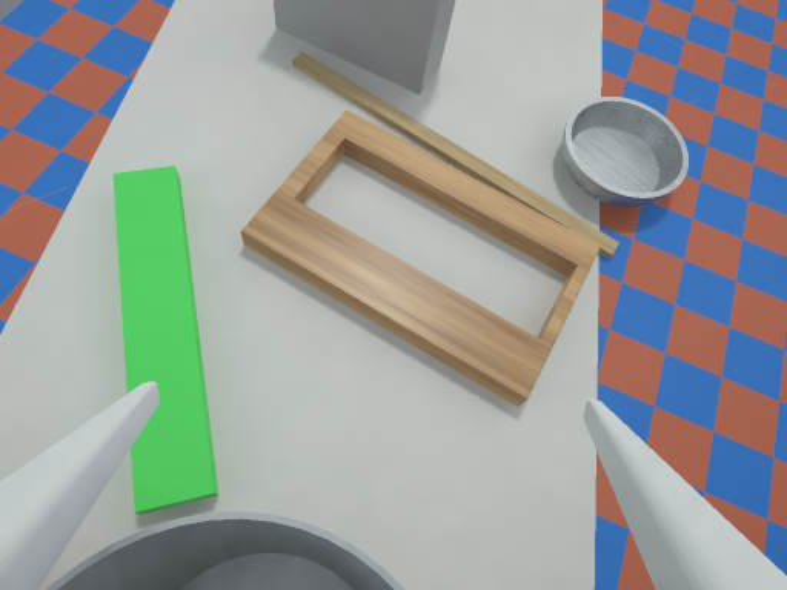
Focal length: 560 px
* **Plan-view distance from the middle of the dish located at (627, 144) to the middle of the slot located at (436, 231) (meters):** 0.10 m
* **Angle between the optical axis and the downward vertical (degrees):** 26°
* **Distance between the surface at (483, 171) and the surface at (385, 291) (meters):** 0.08 m
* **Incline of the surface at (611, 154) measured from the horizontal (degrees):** 0°
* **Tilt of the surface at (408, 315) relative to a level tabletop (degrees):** 0°
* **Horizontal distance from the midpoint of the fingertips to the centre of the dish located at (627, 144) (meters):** 0.19 m
